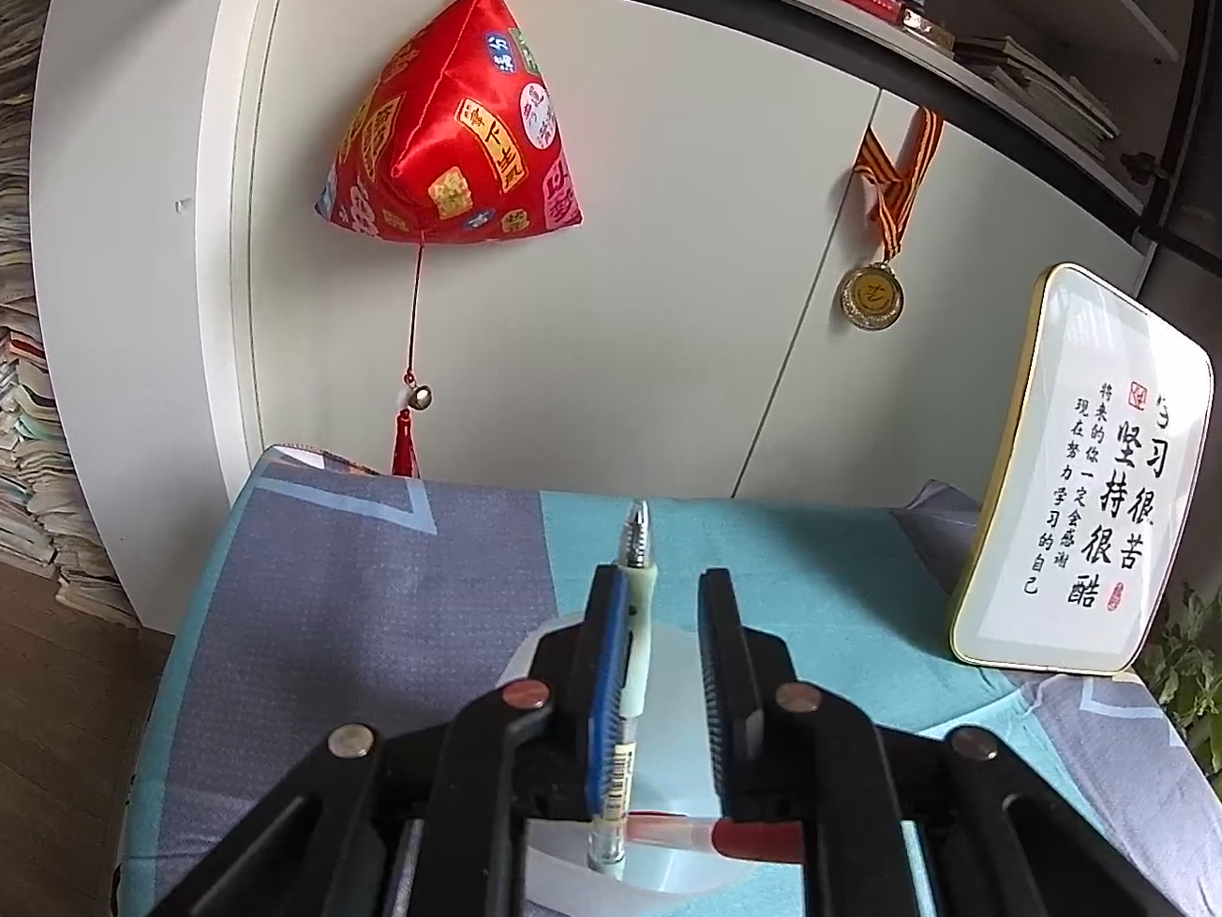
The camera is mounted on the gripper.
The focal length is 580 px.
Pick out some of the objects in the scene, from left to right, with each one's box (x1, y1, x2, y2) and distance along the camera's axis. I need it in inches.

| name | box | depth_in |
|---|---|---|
| gold medal | [839, 263, 903, 331] | 20.6 |
| framed calligraphy sign | [949, 264, 1213, 674] | 11.1 |
| paper stack | [955, 38, 1120, 160] | 22.1 |

